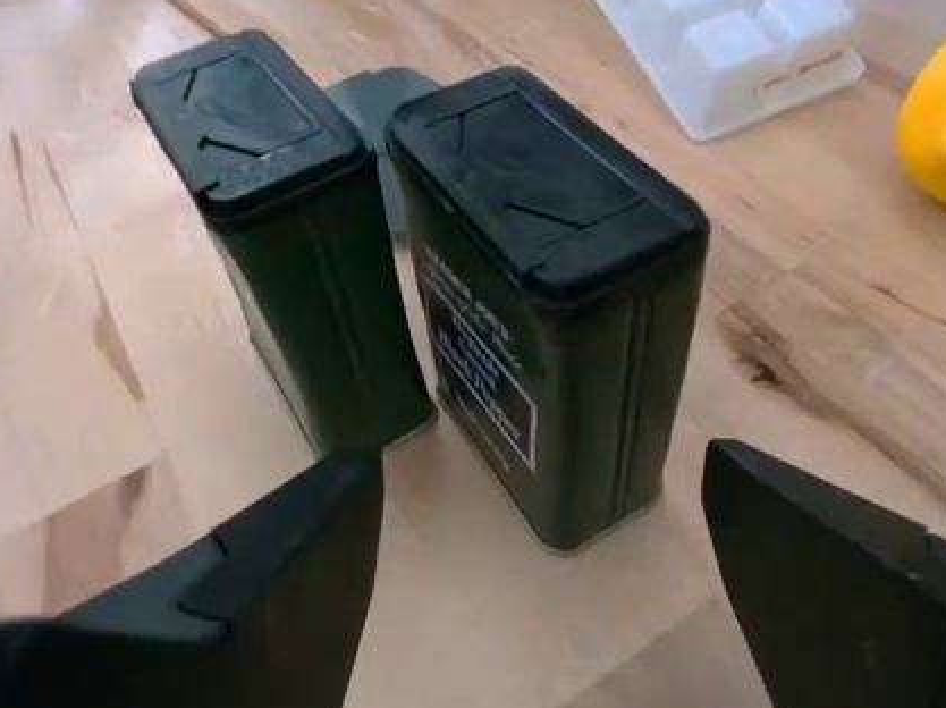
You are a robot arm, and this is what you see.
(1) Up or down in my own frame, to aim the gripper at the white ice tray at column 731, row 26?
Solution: up
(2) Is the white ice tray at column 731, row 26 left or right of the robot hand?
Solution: right
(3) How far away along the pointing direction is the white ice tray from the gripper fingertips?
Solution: 167 millimeters
